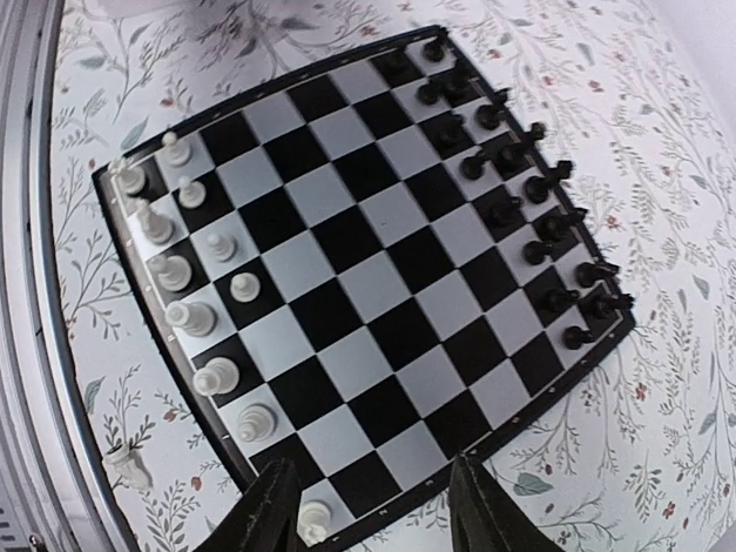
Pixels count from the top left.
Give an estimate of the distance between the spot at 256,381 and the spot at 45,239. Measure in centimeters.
Roughly 18.3 centimeters.

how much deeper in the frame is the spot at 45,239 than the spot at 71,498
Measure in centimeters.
The spot at 45,239 sits 3.0 centimeters further back.

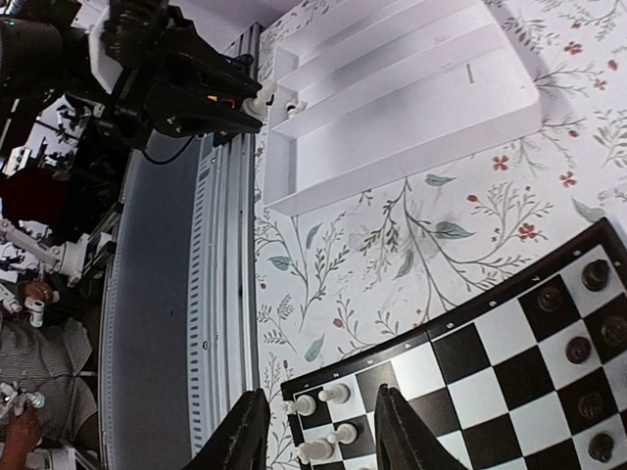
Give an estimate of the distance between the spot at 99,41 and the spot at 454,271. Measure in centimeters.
Roughly 26.1 centimeters.

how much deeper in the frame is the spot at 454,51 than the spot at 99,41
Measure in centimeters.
The spot at 454,51 sits 13.2 centimeters further back.

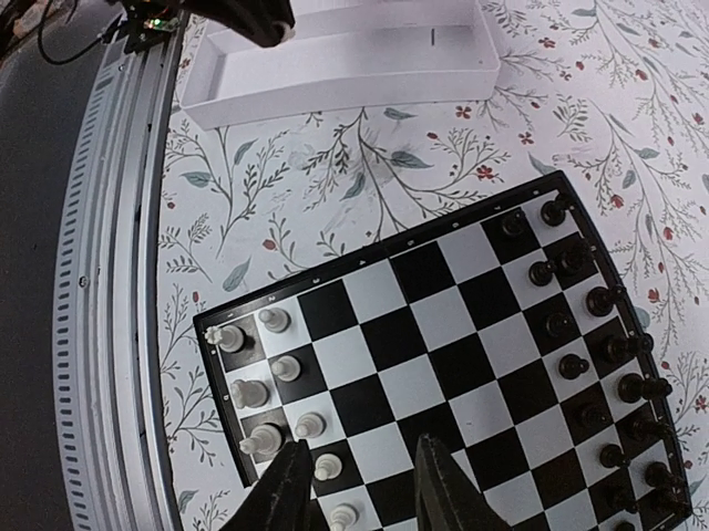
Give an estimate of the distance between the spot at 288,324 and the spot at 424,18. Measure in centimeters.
Roughly 30.0 centimeters.

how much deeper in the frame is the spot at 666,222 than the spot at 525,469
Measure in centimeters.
The spot at 666,222 sits 4.2 centimeters further back.

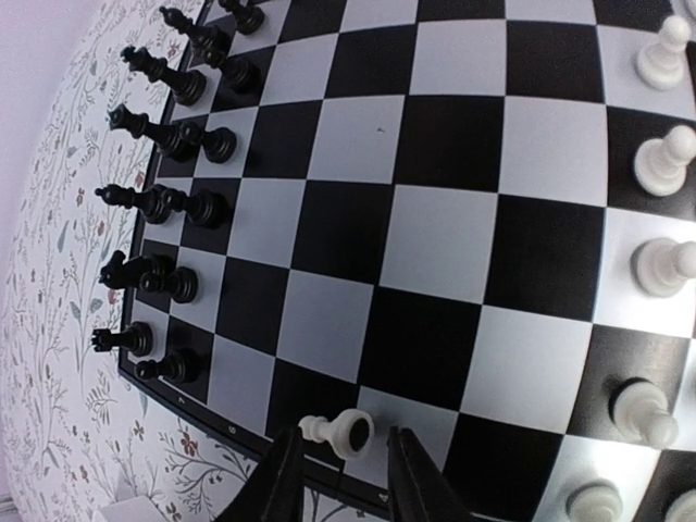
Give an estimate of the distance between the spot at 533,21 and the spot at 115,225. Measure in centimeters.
Roughly 25.3 centimeters.

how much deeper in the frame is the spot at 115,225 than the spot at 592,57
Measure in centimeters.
The spot at 115,225 sits 12.8 centimeters further back.

